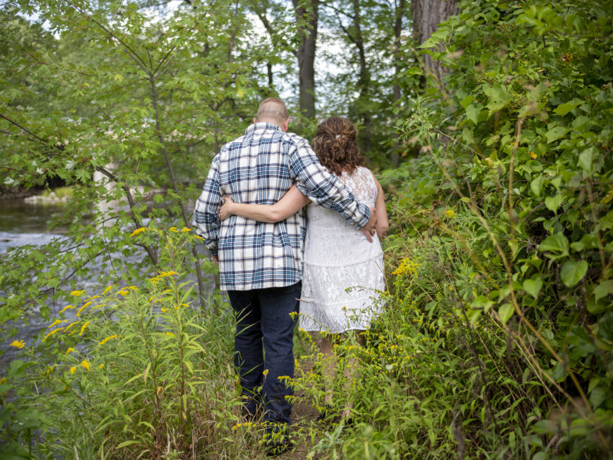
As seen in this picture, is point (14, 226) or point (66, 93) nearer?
point (66, 93)

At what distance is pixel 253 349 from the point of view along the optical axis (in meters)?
2.75

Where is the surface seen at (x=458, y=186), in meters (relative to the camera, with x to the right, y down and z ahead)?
(1.01, -0.29, 2.95)

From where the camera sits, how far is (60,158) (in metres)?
3.90

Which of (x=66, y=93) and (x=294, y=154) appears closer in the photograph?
(x=294, y=154)

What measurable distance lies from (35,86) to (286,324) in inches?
143

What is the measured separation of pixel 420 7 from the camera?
4.90 meters

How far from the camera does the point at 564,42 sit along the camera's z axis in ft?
6.89

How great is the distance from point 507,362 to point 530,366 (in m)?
0.32

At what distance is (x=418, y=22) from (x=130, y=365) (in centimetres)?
462

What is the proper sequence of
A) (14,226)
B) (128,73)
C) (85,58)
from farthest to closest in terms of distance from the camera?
(14,226) > (85,58) > (128,73)

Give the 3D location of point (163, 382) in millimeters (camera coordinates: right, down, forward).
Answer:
(-671, 715, 2050)

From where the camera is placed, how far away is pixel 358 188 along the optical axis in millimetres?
2827

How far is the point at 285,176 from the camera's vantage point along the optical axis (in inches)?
102

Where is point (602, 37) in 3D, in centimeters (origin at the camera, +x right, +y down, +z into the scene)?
(105, -68, 158)

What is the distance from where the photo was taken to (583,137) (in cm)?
191

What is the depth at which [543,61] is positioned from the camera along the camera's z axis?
238cm

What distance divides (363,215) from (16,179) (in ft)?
10.4

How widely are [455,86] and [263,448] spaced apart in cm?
269

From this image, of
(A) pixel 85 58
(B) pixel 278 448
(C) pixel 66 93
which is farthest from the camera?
(A) pixel 85 58

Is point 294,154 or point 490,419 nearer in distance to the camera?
point 490,419

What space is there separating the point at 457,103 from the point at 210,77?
2.44m

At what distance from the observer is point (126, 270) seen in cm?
458
